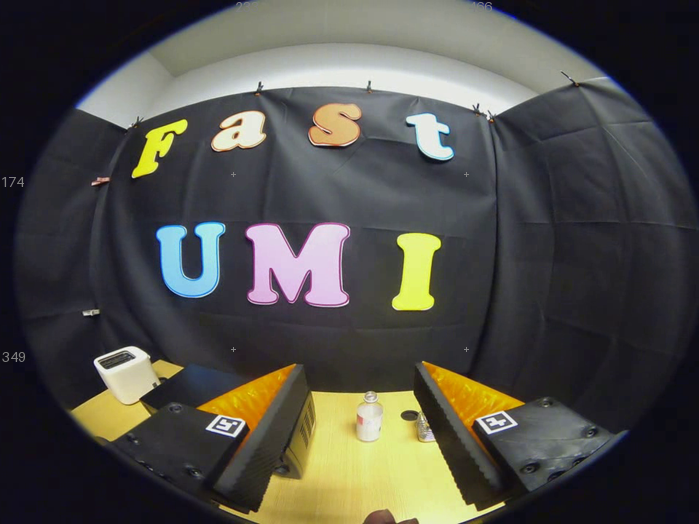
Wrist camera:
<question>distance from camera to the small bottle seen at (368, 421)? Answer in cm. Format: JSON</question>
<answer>{"answer_cm": 41.3}</answer>
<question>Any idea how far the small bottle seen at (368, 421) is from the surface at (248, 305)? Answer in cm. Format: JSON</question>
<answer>{"answer_cm": 60.1}</answer>
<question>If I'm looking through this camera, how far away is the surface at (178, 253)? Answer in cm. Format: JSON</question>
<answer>{"answer_cm": 75.8}</answer>
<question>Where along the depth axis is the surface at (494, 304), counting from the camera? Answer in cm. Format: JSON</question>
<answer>{"answer_cm": 82.9}</answer>
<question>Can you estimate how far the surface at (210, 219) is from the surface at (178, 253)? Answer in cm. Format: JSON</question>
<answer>{"answer_cm": 20.1}</answer>
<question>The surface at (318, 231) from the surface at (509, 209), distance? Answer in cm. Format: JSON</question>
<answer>{"answer_cm": 75.9}</answer>
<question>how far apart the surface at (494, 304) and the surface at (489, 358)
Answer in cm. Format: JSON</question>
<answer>{"answer_cm": 27.3}</answer>
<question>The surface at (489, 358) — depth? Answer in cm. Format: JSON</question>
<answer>{"answer_cm": 80.9}</answer>
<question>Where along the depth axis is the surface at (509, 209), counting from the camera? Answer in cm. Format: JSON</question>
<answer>{"answer_cm": 78.5}</answer>
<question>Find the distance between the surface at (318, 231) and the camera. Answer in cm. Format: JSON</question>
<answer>{"answer_cm": 80.7}</answer>
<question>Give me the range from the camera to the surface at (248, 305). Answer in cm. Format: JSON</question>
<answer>{"answer_cm": 79.6}</answer>
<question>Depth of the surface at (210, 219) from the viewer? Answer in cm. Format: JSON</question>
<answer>{"answer_cm": 76.6}</answer>
